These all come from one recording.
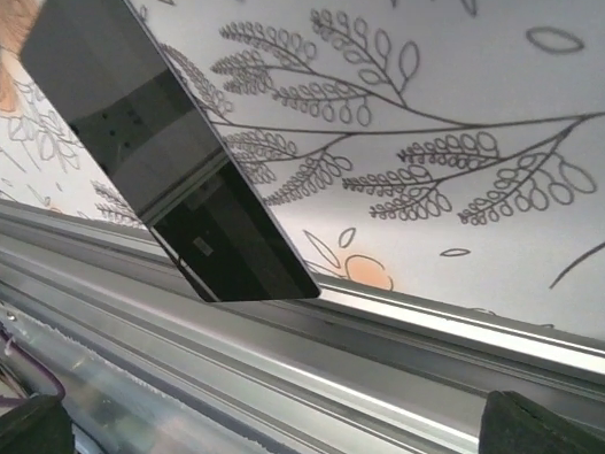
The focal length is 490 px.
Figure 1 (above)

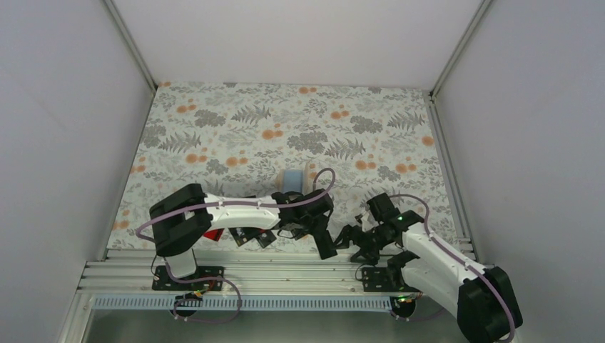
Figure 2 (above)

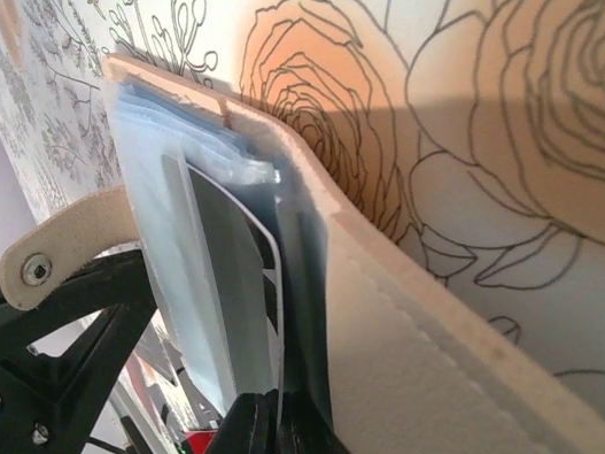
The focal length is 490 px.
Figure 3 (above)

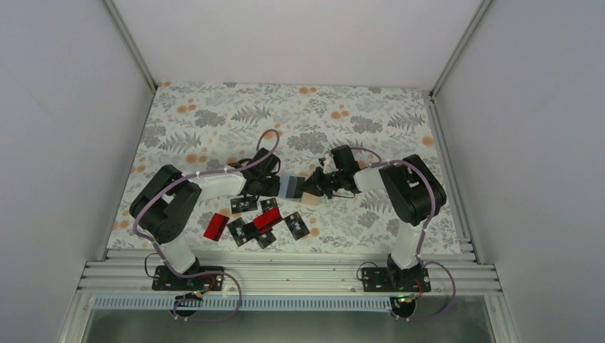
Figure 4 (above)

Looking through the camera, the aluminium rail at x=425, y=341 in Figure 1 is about 4 in away.
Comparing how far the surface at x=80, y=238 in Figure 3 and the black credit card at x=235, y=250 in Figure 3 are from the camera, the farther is the surface at x=80, y=238 in Figure 3.
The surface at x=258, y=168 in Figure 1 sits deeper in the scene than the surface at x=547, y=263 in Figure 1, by 1 in.
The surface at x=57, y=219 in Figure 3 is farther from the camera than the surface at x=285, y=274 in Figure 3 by 2 in.
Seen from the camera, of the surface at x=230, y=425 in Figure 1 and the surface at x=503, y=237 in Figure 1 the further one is the surface at x=230, y=425 in Figure 1.
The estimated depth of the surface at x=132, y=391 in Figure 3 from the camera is 16 in.
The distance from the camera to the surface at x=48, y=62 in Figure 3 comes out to 8 in.
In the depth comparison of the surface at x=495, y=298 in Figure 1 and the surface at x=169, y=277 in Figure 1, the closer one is the surface at x=495, y=298 in Figure 1.
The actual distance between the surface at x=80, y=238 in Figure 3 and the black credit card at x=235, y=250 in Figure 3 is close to 3 in.
